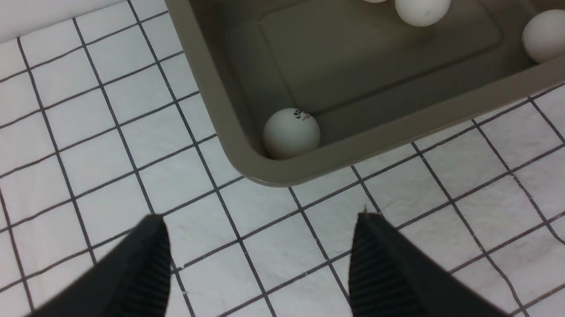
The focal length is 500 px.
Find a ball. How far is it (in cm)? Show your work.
Pixel: (291, 130)
Edges: (263, 141), (316, 123)
Apparent size = √((316 - 263)² + (141 - 123)²) = 56 px
Real size ≈ 4.0 cm
Depth = focal length × real size / apparent size = 500 × 4.0 / 56 = 35.7 cm
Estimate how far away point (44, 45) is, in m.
0.411
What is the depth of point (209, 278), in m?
0.334
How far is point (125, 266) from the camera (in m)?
0.089
